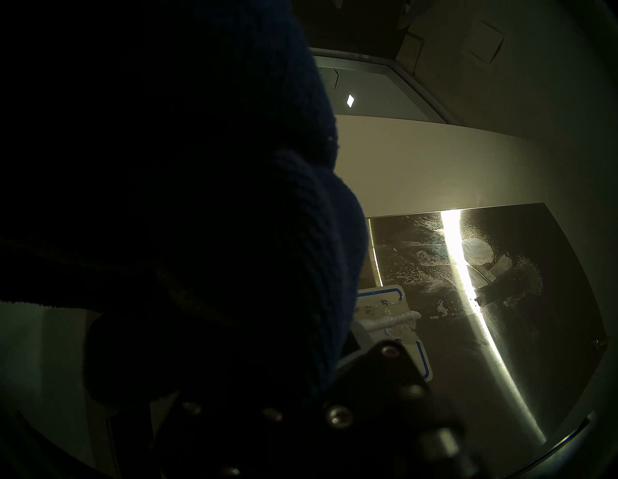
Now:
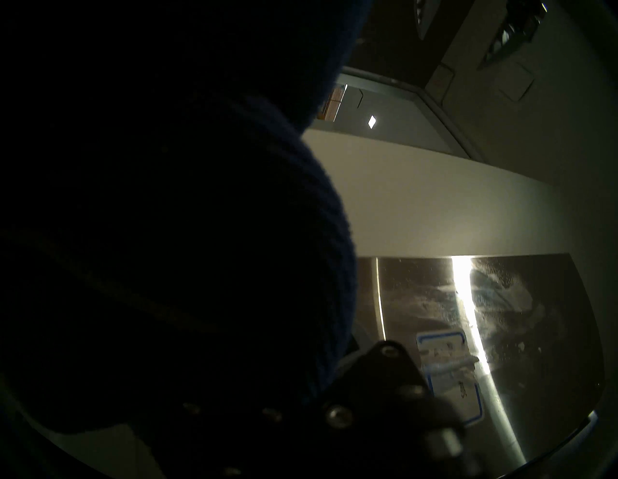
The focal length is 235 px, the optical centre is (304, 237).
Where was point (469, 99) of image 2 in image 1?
[440, 65]
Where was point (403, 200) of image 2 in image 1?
[353, 169]
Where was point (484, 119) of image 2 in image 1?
[457, 83]
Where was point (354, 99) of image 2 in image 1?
[331, 80]
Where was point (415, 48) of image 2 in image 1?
[380, 21]
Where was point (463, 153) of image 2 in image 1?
[440, 120]
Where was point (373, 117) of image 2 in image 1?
[350, 96]
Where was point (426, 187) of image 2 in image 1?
[379, 154]
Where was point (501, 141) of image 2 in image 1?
[477, 104]
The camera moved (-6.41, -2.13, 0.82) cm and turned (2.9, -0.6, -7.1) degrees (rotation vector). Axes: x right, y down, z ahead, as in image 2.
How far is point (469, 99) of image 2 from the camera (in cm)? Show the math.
Same point in image 1: (440, 65)
Lens distortion: too large to triangulate
Estimated depth ~ 136.8 cm
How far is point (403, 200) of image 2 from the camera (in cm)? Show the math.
Same point in image 1: (353, 169)
Lens distortion: small
Corrected for the turn = (353, 169) rotated by (-2.9, 0.6, 7.1) degrees = (362, 188)
Shift in x = 362 - 403 = -41 px
Pixels from centre = 362 - 304 = 58 px
Depth = (focal length * move right - pixels from centre * move ahead) / shift = (235 * (-6.41) - 58 * 0.82) / (-41) = (-1506.35 - 47.56) / (-41) = -1553.91 / (-41) = 37.9 cm
